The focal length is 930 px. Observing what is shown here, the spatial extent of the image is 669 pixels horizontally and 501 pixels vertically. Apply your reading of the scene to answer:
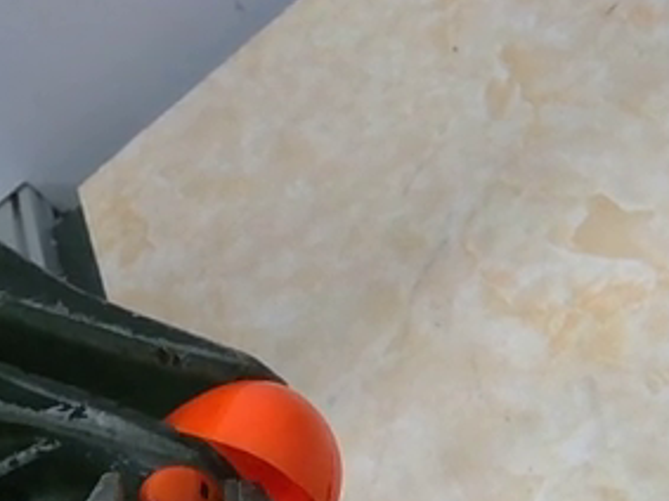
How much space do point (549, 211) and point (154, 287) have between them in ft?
0.79

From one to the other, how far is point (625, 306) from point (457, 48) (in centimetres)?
20.7

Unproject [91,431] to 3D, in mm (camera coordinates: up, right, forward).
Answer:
(-32, -43, 159)

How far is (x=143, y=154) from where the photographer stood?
65.7 cm

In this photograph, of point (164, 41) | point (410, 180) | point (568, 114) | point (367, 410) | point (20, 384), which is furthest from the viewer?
point (164, 41)

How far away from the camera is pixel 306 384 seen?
1.472 ft

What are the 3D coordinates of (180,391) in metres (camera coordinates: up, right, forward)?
(-0.027, -0.029, 0.173)

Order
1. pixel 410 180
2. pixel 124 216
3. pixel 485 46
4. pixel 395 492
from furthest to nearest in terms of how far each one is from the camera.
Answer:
pixel 124 216
pixel 485 46
pixel 410 180
pixel 395 492

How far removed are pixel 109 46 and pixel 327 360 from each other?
351mm

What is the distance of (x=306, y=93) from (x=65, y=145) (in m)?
0.23

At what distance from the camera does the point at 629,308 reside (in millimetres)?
385

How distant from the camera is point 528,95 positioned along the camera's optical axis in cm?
48.7

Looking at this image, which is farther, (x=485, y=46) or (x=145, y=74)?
(x=145, y=74)

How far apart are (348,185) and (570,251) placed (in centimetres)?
14.3

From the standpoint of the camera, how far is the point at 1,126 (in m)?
0.69

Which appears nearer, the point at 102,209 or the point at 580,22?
the point at 580,22

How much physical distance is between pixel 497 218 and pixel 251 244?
0.489 feet

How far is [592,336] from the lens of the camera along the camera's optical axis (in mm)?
385

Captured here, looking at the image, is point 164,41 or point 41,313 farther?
point 164,41

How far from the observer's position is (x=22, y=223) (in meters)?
0.69

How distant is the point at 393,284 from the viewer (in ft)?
1.50

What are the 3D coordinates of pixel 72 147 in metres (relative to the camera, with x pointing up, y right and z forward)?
(0.080, -0.205, 0.720)

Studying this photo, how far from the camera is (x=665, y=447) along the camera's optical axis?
1.120 ft
